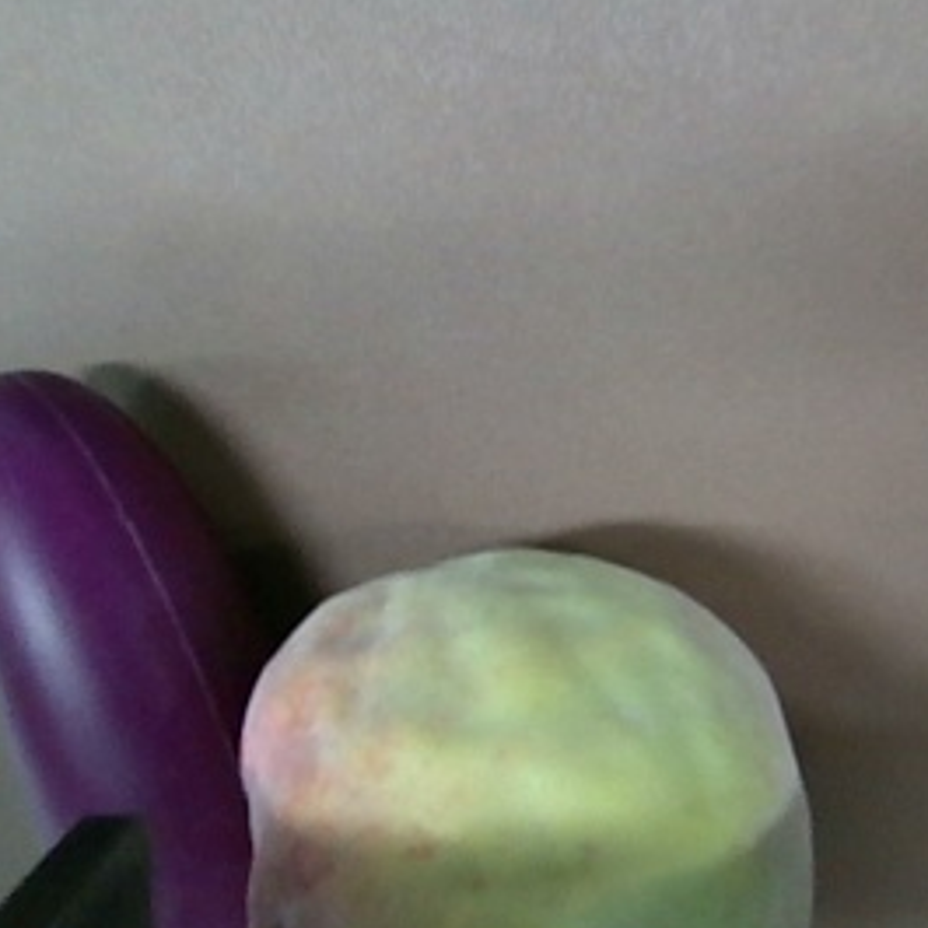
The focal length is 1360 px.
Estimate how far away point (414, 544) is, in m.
0.205
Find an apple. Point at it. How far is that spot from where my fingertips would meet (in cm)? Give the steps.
Where the fingertips would meet: pixel (560, 856), depth ≈ 16.4 cm
Apple: pixel (527, 898), depth ≈ 13.4 cm
Ahead = object depth - fingertip depth = 13.4 - 16.4 = -3.0 cm
Right of the fingertips ≈ -0.1 cm
Down from the fingertips ≈ -0.7 cm
Straight-line distance = sqrt(ahead^2 + right^2 + down^2) = sqrt((-3.0)^2 + (-0.1)^2 + (-0.7)^2) = 3.1 cm
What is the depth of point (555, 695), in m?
0.145
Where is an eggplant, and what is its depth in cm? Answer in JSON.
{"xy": [124, 639], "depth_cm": 18.3}
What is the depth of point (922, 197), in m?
0.173
